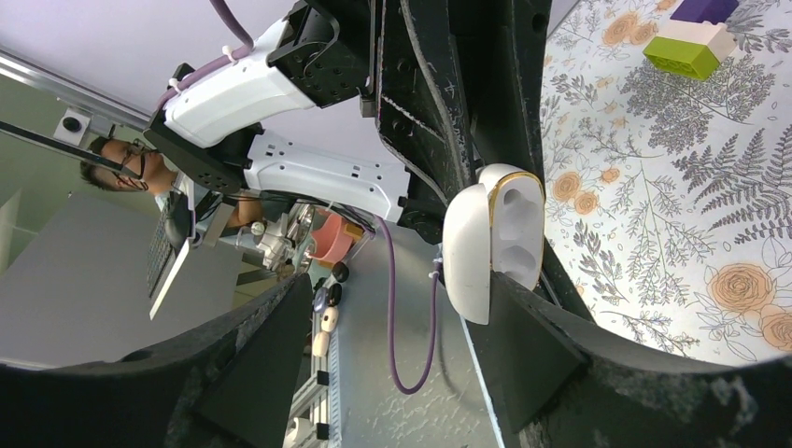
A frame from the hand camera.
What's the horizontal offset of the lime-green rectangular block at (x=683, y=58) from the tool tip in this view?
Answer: right 27.7 cm
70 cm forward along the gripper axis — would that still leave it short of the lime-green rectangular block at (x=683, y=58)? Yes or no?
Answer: no
